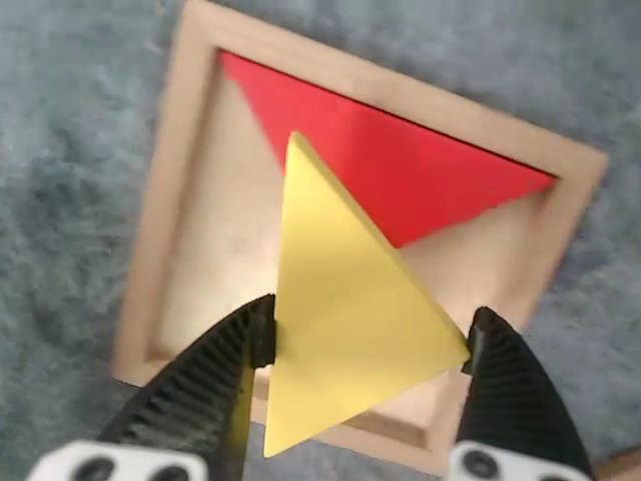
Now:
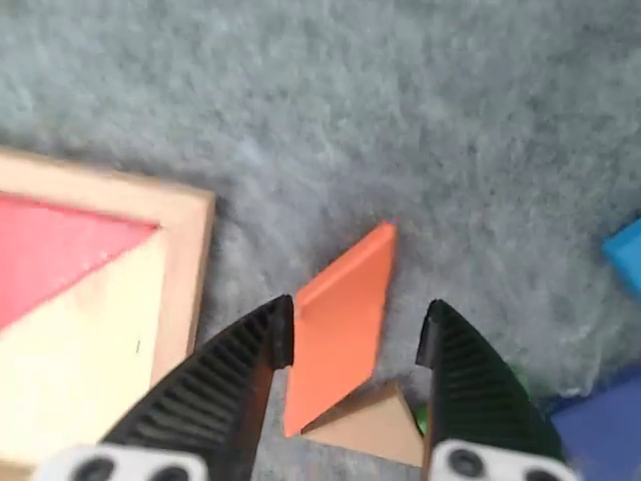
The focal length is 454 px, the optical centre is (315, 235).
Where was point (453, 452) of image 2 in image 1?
on the gripper
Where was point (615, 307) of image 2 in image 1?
out of view
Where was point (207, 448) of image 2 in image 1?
on the gripper
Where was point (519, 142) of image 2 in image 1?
out of view
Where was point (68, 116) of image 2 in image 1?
[479, 56]
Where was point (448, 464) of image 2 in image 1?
on the gripper
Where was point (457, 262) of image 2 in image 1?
out of view
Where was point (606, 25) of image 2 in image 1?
out of view
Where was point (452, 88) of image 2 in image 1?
out of view
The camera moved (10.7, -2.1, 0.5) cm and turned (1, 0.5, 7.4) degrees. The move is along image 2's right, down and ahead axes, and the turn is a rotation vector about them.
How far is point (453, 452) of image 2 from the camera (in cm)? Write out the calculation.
Match in image 1: it moves with the camera, so can't triangulate
Depth by eye ≈ 7.4 cm
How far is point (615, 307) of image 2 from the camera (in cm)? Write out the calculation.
Match in image 1: out of view, so can't triangulate
Depth by eye ≈ 14.2 cm
